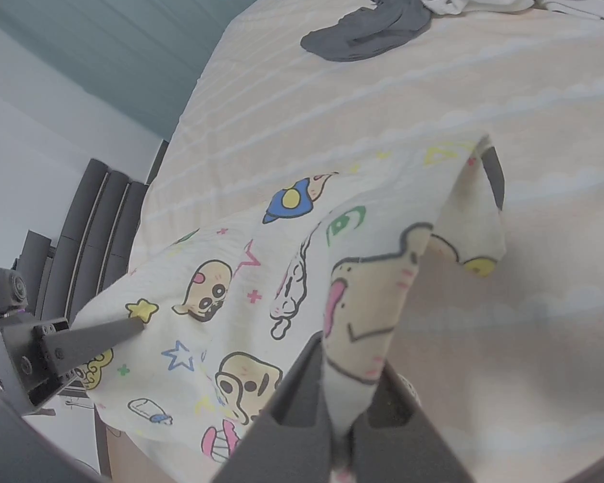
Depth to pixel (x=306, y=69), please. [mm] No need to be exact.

320

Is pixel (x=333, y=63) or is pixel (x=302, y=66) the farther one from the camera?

pixel (x=302, y=66)

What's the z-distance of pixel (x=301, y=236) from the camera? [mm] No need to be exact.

130

